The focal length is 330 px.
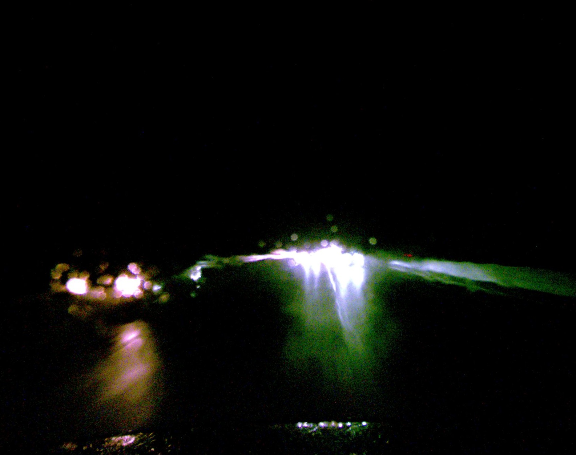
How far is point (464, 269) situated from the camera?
1245cm

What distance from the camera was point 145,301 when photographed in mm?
8988

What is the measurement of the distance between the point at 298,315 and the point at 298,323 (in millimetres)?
860

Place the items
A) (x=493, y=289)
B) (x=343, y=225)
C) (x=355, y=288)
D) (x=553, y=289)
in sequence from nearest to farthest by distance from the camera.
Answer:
(x=343, y=225) → (x=553, y=289) → (x=493, y=289) → (x=355, y=288)

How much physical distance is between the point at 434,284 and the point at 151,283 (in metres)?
10.8

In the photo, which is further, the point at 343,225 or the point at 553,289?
the point at 553,289

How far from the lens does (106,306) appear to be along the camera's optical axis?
8.45m

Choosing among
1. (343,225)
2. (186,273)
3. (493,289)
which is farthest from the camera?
(186,273)

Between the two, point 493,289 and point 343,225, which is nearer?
point 343,225

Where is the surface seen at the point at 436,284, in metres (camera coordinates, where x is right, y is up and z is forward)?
(6.19, -2.38, 13.25)

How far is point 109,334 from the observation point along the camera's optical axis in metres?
7.59

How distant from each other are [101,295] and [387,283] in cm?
1109

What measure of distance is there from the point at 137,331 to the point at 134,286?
4.91 feet

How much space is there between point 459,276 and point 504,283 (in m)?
3.30

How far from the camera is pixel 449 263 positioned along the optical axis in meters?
14.3

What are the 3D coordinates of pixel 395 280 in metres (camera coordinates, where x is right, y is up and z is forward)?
(5.43, -2.64, 16.17)

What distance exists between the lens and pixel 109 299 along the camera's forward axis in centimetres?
854

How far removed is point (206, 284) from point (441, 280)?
1193 cm

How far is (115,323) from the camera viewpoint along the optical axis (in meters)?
8.46

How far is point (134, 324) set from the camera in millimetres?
8390

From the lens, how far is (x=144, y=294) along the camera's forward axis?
893 centimetres

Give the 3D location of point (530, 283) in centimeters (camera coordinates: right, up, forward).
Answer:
(650, -149, 832)

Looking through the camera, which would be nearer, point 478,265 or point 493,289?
point 493,289
